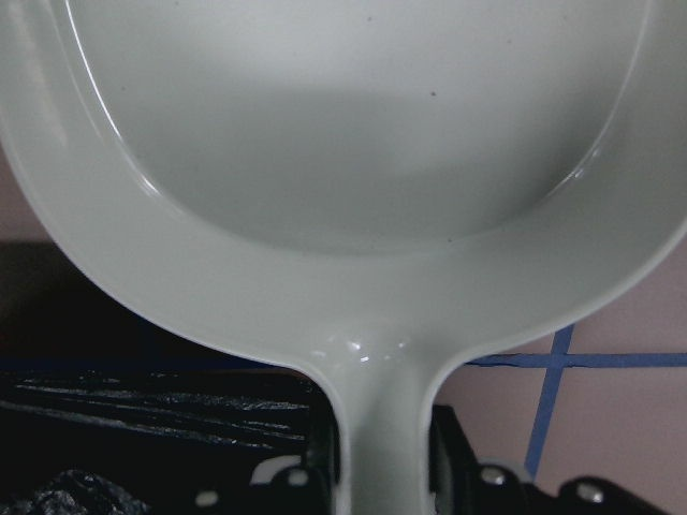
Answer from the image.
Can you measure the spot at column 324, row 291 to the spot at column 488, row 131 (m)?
0.085
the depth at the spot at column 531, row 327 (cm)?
14.5
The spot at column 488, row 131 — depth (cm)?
18.5
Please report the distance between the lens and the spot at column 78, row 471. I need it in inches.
10.3
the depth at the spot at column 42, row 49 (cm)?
15.8
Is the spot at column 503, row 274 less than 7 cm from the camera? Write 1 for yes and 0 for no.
0
